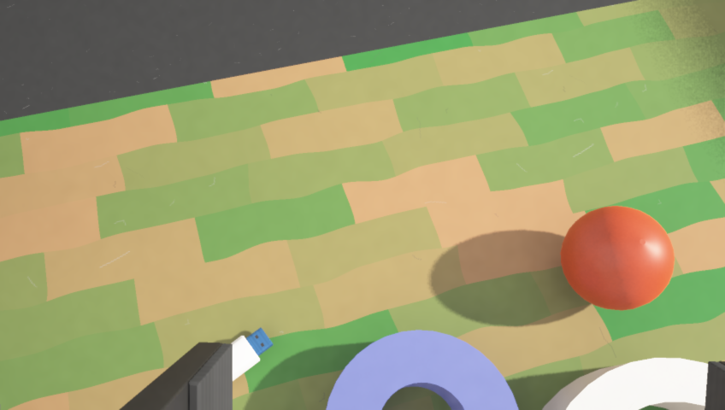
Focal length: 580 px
Of the spot at 143,330 and the spot at 455,138, the one in front from the camera's view is the spot at 143,330.
The z-distance from the camera to the ball at pixel 617,258 is 20.3 centimeters.
From the lens, the spot at 297,111 is about 25.8 centimeters away.
